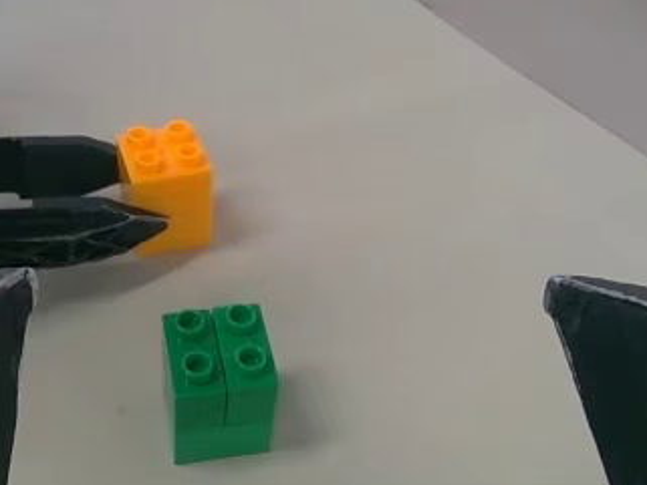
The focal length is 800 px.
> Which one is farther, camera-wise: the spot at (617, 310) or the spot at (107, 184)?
Checking the spot at (617, 310) against the spot at (107, 184), the farther from the camera turns out to be the spot at (107, 184).
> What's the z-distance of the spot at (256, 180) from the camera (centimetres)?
The spot at (256, 180) has a depth from the camera of 34.3 cm.
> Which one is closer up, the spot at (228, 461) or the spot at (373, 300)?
Of the spot at (228, 461) and the spot at (373, 300), nearest the camera position is the spot at (228, 461).
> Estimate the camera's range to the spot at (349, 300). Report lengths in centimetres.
The camera is separated from the spot at (349, 300) by 30.1 cm.
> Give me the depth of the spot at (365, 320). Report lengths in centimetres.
Seen from the camera, the spot at (365, 320) lies at a depth of 29.5 cm.
